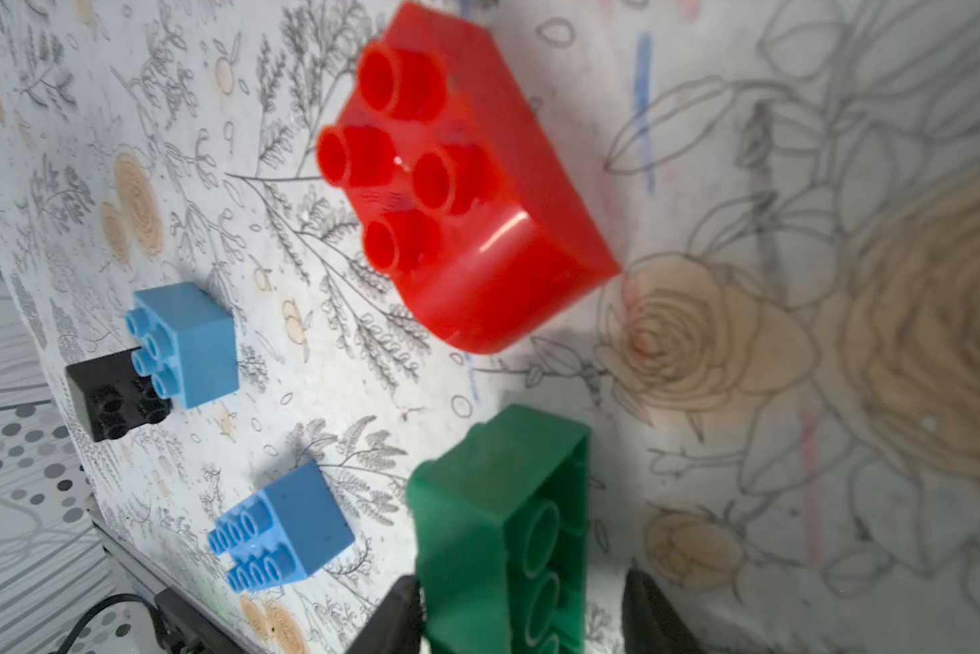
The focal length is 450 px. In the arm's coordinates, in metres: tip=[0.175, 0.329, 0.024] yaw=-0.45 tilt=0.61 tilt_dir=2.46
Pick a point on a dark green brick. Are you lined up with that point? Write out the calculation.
Dark green brick: pixel (505, 553)
Going straight down, the gripper lands at: (525, 599)
Gap right in the image ≈ 0.006 m, after correcting for the viewing angle (in raw pixels, the point is left of the landing spot)
Gap up in the image ≈ 0.025 m
Image right, in the arm's axes = (cos(yaw), sin(yaw)) = (cos(-0.45), sin(-0.45)) = (0.900, -0.435)
Image up, in the arm's axes = (-sin(yaw), cos(yaw)) = (0.435, 0.900)
Move = gap right × image right + gap up × image up = 0.006 × (0.900, -0.435) + 0.025 × (0.435, 0.900) = (0.016, 0.020) m
New position = tip + move = (0.175, 0.329) + (0.016, 0.020) = (0.191, 0.349) m
Length of the move = √(0.016² + 0.020²) = 0.026 m
Lined up (within 0.02 m)? 0.026 ≥ 0.02, so no
